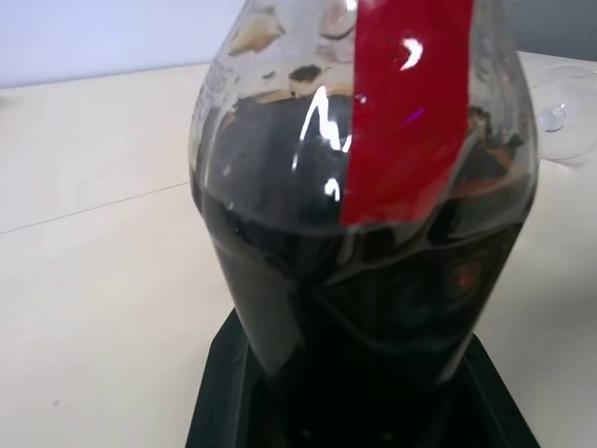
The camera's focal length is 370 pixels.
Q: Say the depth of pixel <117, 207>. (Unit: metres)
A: Around 0.246 m.
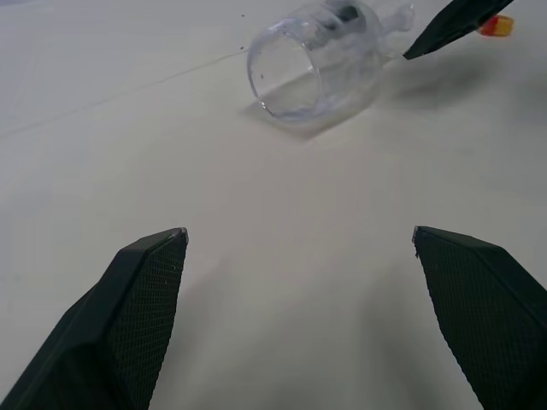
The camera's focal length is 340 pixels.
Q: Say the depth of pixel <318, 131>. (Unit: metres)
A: Around 0.233 m.
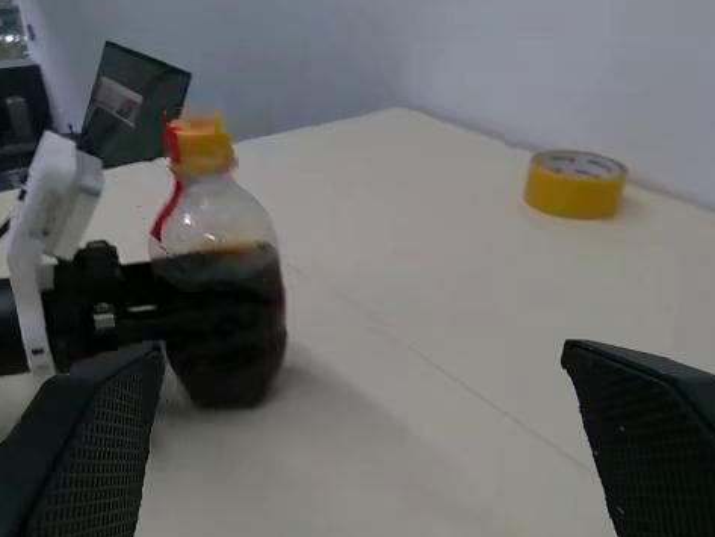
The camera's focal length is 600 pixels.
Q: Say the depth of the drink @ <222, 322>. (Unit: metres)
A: Around 0.298 m.
